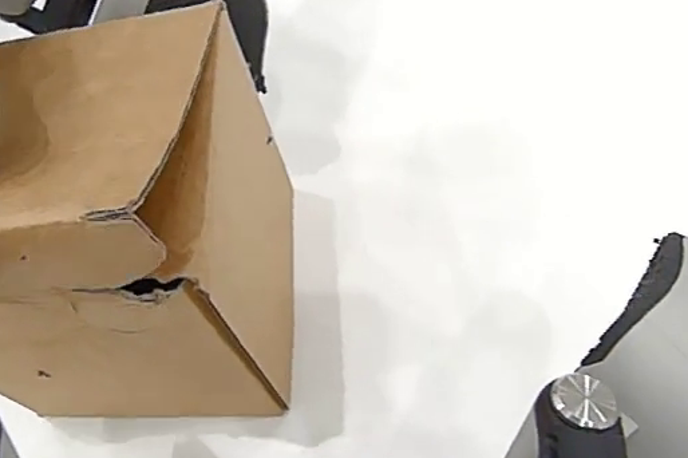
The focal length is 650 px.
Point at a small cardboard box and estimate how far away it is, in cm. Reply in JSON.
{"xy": [118, 248], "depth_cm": 11.6}
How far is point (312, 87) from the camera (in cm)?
25.3
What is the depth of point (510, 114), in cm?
22.1
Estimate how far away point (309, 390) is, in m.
0.190
